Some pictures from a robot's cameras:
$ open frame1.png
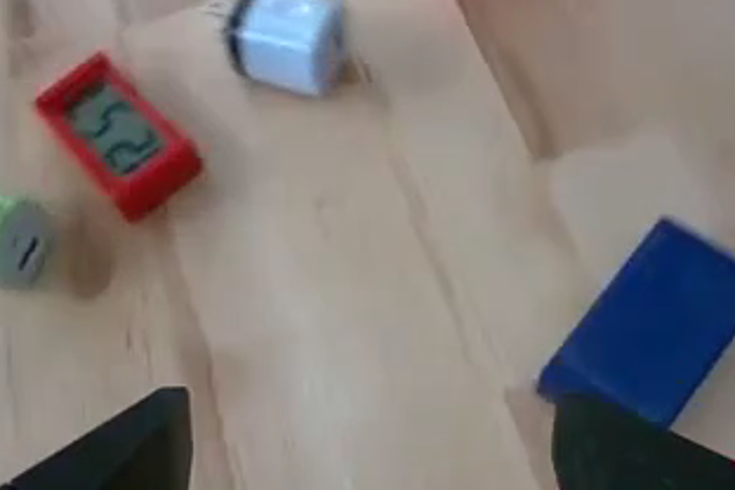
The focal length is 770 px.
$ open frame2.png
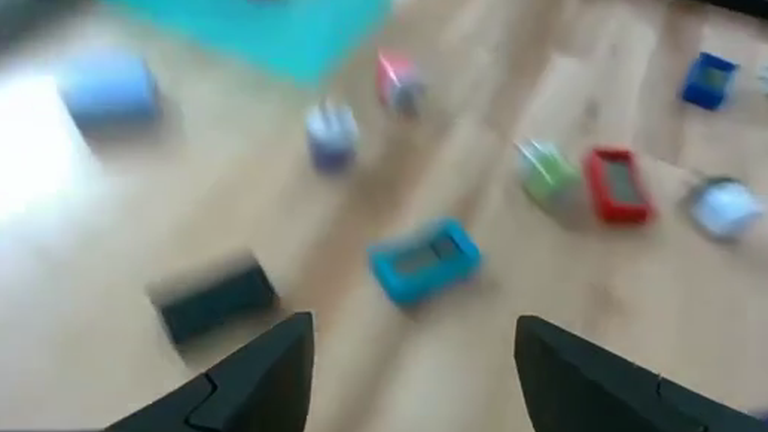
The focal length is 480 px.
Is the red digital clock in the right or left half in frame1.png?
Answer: left
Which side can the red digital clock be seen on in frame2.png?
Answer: right
